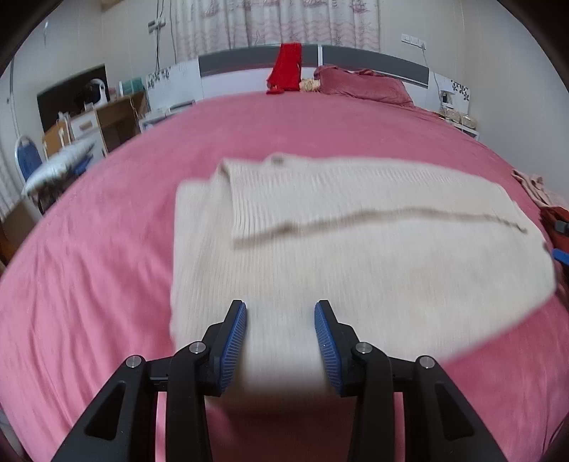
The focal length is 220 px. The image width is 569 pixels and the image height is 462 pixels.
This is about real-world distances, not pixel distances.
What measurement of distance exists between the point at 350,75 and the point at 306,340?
1765 mm

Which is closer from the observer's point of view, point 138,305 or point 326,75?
point 138,305

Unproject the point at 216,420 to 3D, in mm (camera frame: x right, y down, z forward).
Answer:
(-34, 92, 87)

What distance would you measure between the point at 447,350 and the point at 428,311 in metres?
0.03

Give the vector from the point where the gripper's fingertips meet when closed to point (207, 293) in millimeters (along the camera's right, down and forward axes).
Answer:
(-46, -6, 1)

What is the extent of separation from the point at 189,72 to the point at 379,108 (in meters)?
1.53

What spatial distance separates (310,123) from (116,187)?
459mm

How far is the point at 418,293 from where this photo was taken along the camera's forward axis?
118 millimetres

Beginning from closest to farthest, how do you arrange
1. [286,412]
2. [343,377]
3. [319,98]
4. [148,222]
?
1. [343,377]
2. [286,412]
3. [148,222]
4. [319,98]

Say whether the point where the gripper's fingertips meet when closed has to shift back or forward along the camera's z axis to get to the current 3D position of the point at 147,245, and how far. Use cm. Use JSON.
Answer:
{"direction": "forward", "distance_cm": 5.6}

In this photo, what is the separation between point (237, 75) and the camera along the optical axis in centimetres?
130.9

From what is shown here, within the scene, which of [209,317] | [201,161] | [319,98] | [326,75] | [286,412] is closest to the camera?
[286,412]

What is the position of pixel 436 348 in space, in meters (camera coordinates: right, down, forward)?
(0.091, 0.058, 0.095)

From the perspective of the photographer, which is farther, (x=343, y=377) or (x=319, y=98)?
(x=319, y=98)

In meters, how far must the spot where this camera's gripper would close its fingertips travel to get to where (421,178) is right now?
0.20

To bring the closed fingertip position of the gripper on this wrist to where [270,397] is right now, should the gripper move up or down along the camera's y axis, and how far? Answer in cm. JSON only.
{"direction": "down", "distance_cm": 4.1}

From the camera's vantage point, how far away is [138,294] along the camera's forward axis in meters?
0.15

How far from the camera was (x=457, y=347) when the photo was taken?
9.4 cm

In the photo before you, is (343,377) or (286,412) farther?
(286,412)

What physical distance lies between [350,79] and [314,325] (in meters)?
1.71

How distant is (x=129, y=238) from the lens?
0.19m

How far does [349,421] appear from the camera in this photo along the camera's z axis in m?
0.08

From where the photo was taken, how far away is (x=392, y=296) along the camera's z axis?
119 millimetres

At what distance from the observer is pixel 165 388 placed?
6.2 centimetres

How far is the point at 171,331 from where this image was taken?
125 mm

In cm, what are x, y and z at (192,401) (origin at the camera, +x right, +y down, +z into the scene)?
(-2.5, 4.4, 4.9)

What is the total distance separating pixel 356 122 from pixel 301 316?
59.1 centimetres
